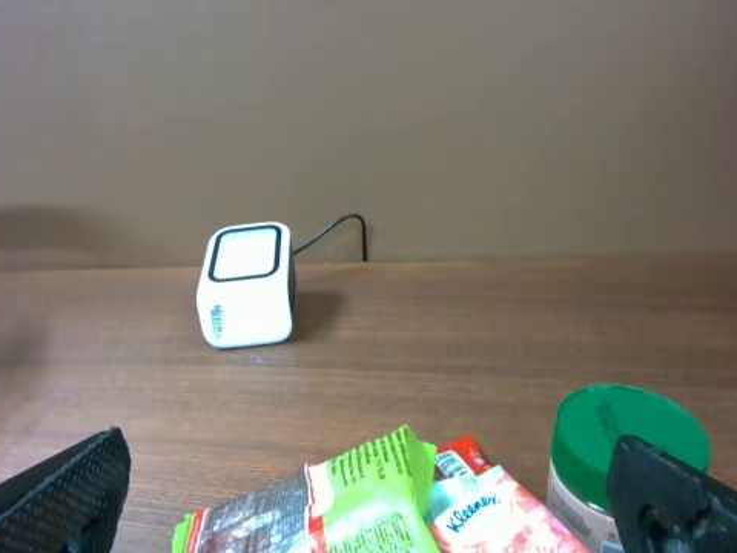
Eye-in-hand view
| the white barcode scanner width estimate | 93 millimetres |
